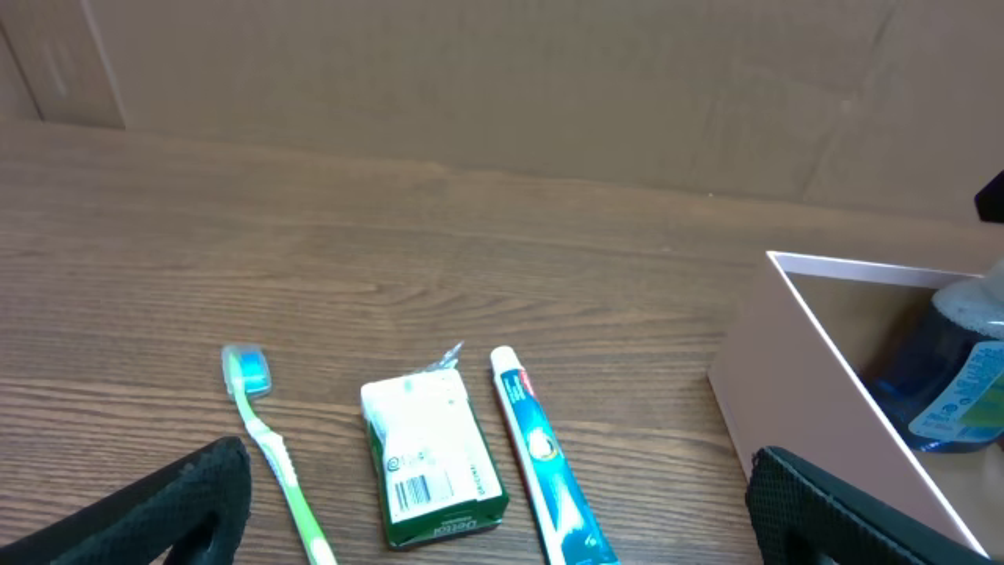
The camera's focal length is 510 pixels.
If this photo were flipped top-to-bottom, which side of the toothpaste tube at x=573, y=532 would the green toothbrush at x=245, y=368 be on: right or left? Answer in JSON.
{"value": "left"}
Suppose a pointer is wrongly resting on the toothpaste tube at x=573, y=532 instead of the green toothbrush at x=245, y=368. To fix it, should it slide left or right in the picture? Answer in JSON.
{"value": "left"}
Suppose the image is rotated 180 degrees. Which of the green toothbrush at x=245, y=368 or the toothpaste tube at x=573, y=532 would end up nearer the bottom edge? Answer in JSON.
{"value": "the green toothbrush"}
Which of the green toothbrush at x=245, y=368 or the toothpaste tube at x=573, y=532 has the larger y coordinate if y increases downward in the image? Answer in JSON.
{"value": "the toothpaste tube"}
